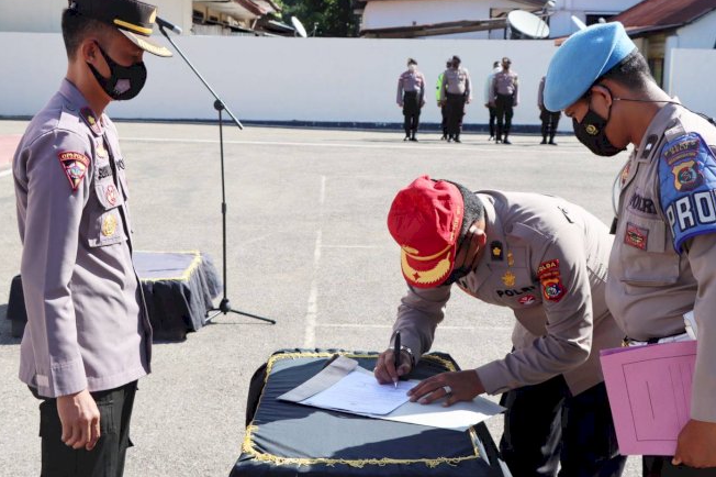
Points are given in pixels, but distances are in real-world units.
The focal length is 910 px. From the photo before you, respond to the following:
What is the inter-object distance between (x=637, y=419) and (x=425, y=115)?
24264 millimetres

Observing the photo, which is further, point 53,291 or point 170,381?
point 170,381

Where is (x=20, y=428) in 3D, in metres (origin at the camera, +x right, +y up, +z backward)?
(-1.71, -0.96, -4.60)

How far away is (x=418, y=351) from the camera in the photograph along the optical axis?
10.1 ft

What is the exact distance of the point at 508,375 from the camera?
9.48 feet

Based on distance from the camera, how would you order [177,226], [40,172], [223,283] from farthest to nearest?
[177,226] → [223,283] → [40,172]

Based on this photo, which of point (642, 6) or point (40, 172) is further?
point (642, 6)

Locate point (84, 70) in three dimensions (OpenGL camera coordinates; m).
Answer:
(-0.83, 0.50, -2.73)

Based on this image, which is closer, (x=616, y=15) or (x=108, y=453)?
(x=108, y=453)

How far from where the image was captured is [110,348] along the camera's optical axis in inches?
105

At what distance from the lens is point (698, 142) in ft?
7.33

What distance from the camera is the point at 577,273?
2849 millimetres

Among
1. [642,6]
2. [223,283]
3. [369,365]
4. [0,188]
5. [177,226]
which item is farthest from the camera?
[642,6]

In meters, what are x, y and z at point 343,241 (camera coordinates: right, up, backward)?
(-0.15, -0.03, -9.38)

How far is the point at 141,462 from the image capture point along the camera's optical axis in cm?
423

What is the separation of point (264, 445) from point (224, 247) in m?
4.03

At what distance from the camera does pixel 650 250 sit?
2.37 metres

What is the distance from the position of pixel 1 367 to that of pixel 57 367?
10.9ft

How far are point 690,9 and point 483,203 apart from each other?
2713cm

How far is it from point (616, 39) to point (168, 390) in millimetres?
3545

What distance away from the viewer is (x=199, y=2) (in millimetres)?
30697

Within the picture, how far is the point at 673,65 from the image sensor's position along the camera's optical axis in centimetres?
2466

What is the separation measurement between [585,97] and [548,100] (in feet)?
0.36
